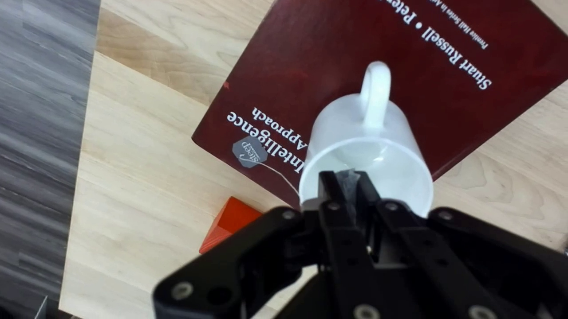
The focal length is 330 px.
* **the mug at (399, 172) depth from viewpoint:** 9 inches.
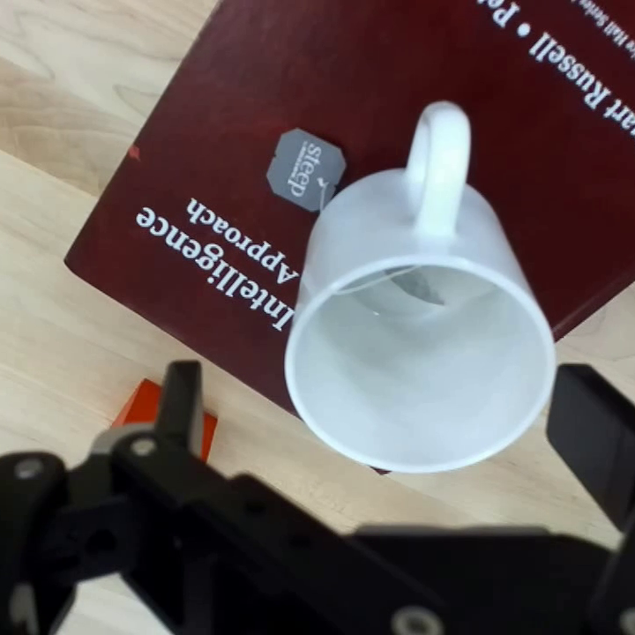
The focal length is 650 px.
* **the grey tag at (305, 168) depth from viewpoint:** 10 inches.
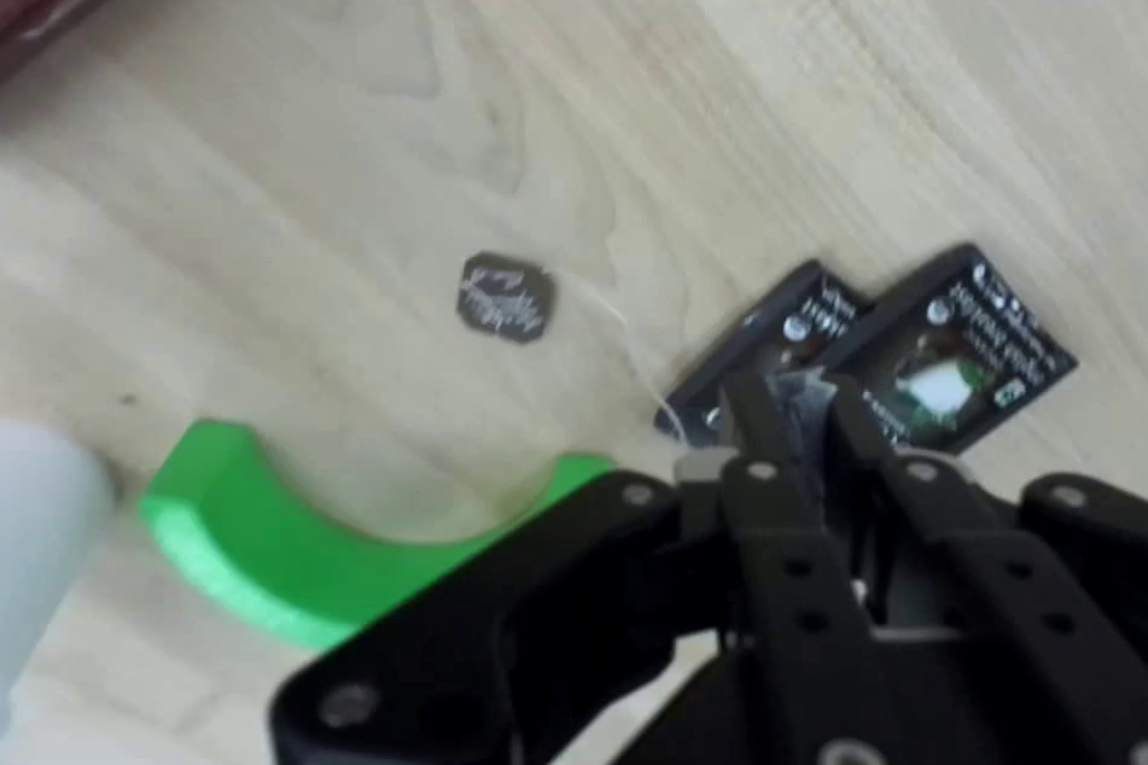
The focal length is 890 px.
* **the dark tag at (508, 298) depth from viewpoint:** 10 inches.
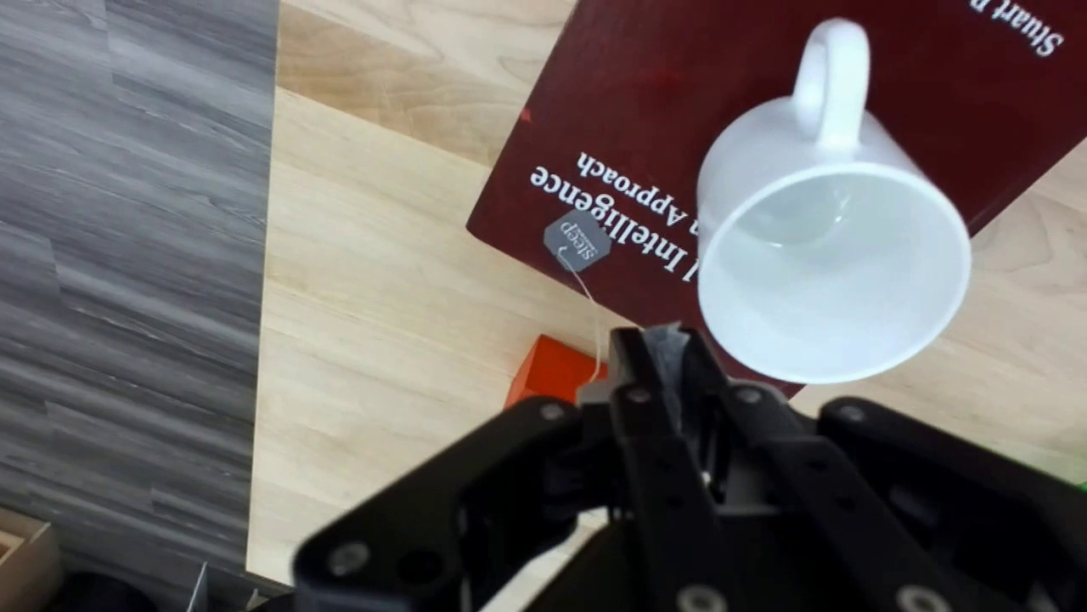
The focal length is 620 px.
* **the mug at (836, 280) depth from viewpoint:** 10 inches.
